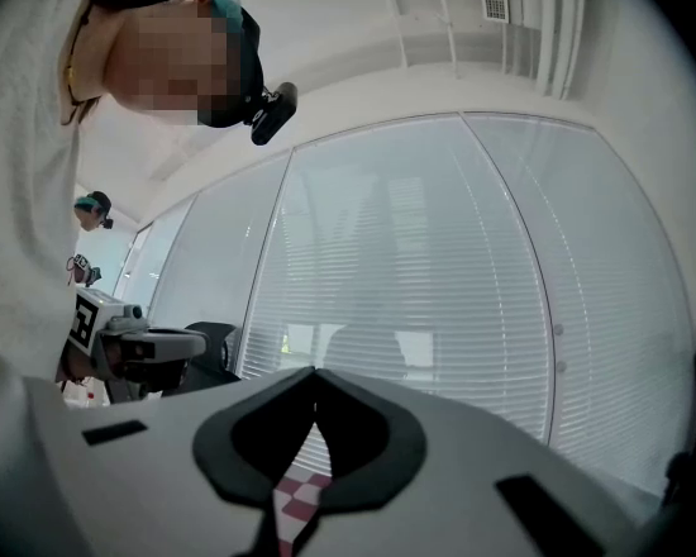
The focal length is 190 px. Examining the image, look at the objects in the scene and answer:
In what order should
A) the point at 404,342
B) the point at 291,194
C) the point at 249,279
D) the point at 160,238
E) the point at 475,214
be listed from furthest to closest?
1. the point at 160,238
2. the point at 291,194
3. the point at 249,279
4. the point at 475,214
5. the point at 404,342

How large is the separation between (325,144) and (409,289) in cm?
104.0

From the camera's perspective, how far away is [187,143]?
1.747 metres

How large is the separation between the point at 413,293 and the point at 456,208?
0.382 metres

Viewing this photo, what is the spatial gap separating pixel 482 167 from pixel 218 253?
4.693 feet

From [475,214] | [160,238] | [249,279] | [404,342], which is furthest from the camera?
[160,238]

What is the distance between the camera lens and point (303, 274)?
0.762 meters

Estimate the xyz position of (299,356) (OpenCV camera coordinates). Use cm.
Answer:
(-17.0, 28.1, 64.0)

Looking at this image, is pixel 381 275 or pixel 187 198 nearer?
pixel 381 275

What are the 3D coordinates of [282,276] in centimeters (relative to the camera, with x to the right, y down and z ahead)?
(-27.9, -0.8, 78.5)

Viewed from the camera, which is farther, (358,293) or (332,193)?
(332,193)

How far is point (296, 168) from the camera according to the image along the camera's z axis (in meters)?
1.048

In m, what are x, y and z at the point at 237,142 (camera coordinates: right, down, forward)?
(-1.142, -1.479, 1.574)

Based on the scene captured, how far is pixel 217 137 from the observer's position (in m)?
1.813

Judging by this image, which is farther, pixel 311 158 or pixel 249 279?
pixel 311 158

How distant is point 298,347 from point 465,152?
1.134 m

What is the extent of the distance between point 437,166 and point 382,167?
0.253 metres

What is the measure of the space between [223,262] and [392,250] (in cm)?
88.0

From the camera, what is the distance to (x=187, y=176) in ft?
5.717

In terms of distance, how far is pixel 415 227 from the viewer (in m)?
0.701

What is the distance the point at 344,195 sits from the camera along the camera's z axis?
2.802 ft

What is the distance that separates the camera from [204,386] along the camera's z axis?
0.506 meters

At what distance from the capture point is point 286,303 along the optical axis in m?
0.732
